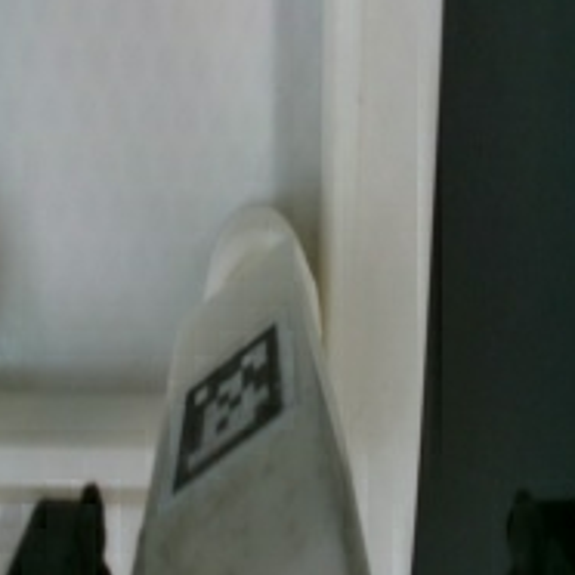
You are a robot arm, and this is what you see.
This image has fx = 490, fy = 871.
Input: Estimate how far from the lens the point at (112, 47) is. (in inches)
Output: I'd say 5.6 inches.
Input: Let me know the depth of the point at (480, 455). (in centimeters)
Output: Its depth is about 17.0 centimeters.
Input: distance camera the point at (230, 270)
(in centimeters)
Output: Roughly 12.7 centimeters from the viewpoint.
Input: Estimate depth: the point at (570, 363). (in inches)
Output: The depth is 6.6 inches.
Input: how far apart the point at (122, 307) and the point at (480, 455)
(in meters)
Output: 0.123 meters
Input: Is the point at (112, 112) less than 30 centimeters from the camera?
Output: Yes
